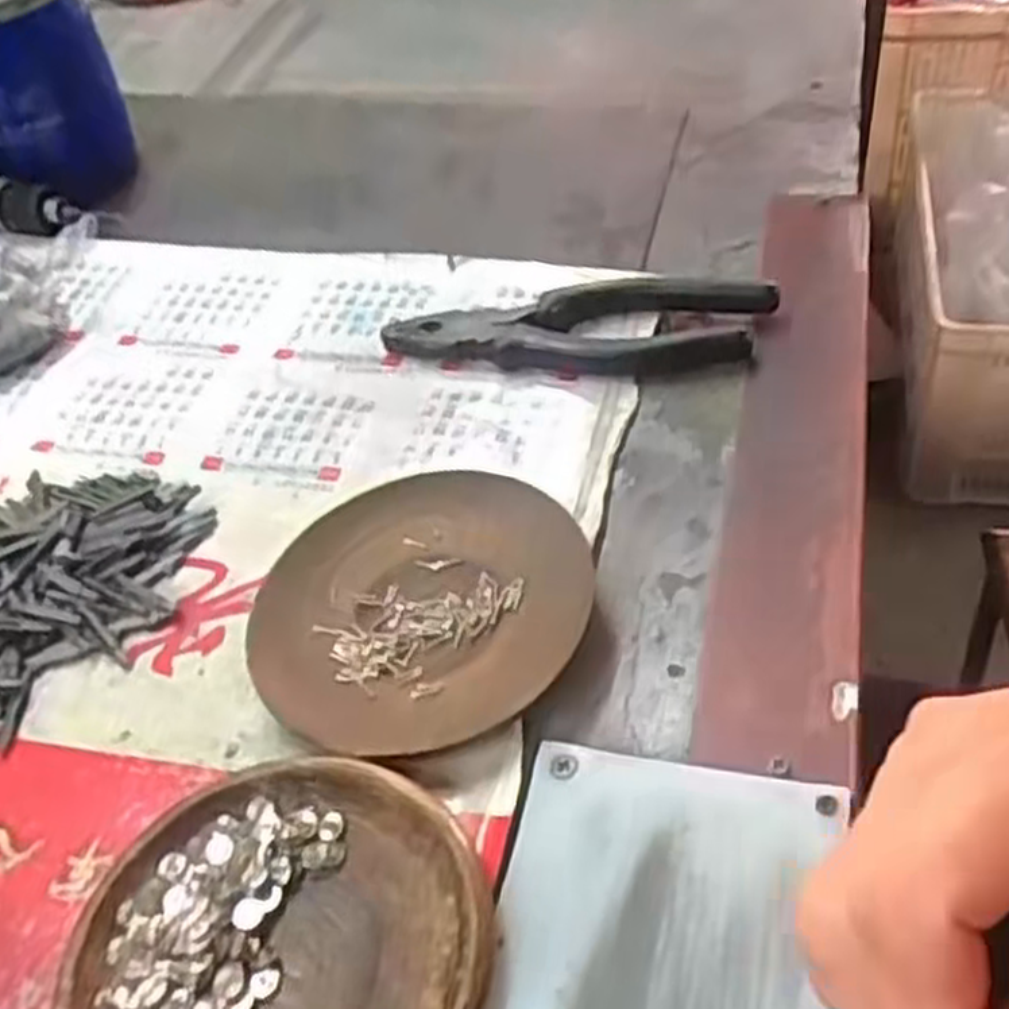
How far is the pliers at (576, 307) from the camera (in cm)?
47.0
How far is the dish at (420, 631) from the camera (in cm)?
37.4
